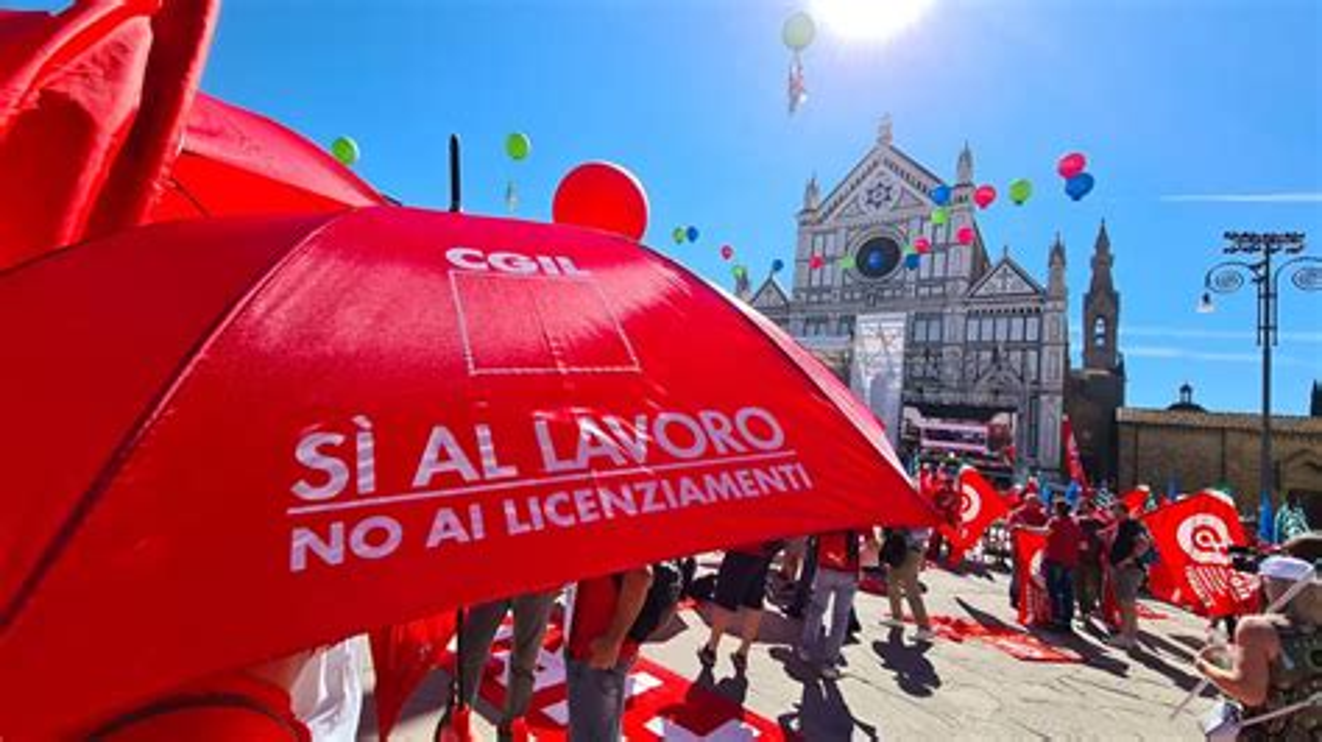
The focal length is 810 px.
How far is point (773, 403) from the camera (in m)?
2.50
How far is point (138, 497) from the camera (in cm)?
192.9
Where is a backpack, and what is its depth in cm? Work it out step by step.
Pixel: (659, 601)
Edges: (640, 642), (676, 564)
Apparent span = √((676 - 640)² + (642 - 564)²) = 86 px
Actual span ≈ 44.3 cm
Distance = focal length · actual span / apparent span = 810 · 44.3 / 86 = 417.2 cm
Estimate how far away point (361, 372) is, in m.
2.14
